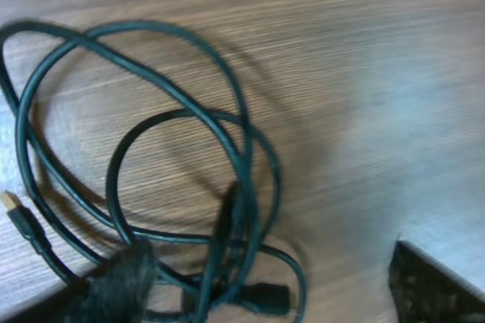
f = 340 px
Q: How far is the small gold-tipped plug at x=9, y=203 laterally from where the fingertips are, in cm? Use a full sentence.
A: The left-right offset of the small gold-tipped plug at x=9, y=203 with respect to the end effector is 15.9 cm left.
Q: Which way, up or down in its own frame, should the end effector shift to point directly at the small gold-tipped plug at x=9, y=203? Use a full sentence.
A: In the gripper's frame, the vertical direction toward the small gold-tipped plug at x=9, y=203 is down.
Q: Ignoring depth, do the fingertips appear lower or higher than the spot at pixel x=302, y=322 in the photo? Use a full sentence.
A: The fingertips are higher in the photo.
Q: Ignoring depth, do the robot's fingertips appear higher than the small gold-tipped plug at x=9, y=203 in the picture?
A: No.
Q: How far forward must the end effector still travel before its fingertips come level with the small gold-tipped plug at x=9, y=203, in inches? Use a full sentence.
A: Projected onto the approach axis, the distance from the fingertips to the small gold-tipped plug at x=9, y=203 comes to 3.6 in.
